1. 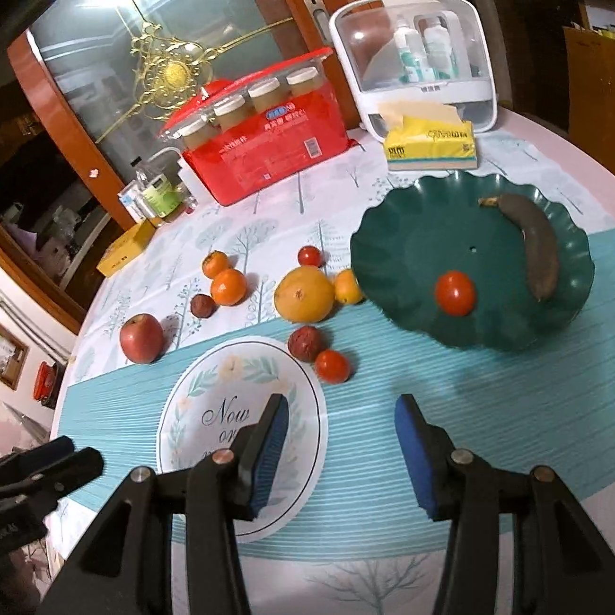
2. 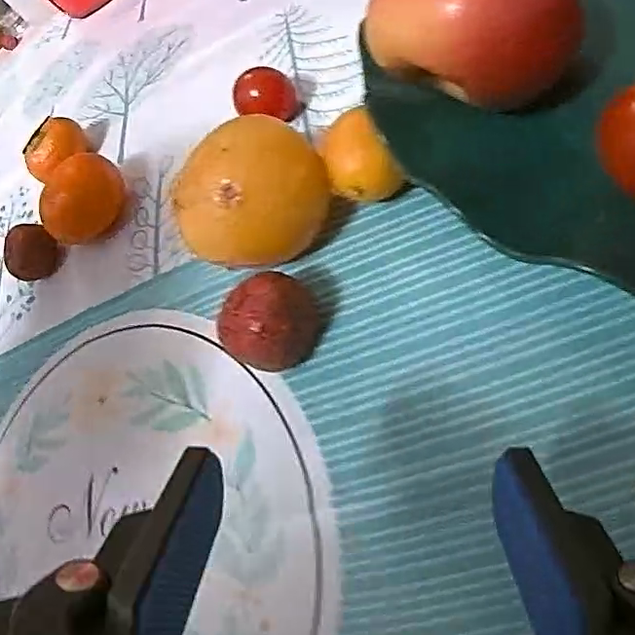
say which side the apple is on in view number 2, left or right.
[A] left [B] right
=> [B]
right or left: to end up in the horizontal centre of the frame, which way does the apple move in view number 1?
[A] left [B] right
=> [B]
